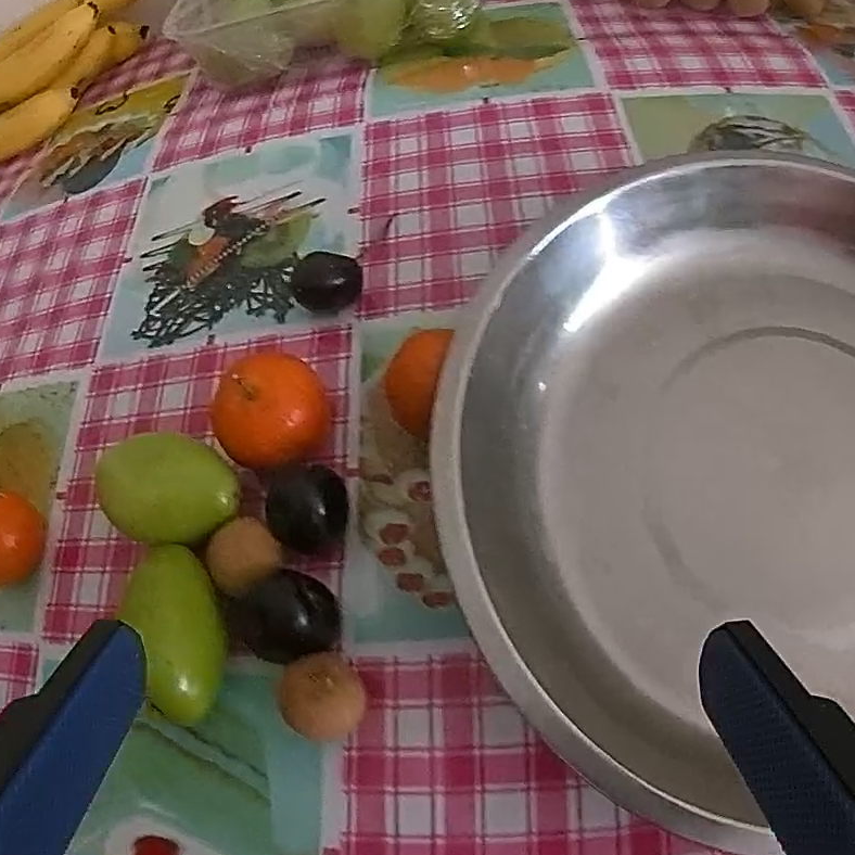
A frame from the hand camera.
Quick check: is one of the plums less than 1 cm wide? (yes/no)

No

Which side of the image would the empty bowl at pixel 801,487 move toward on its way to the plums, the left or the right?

Left

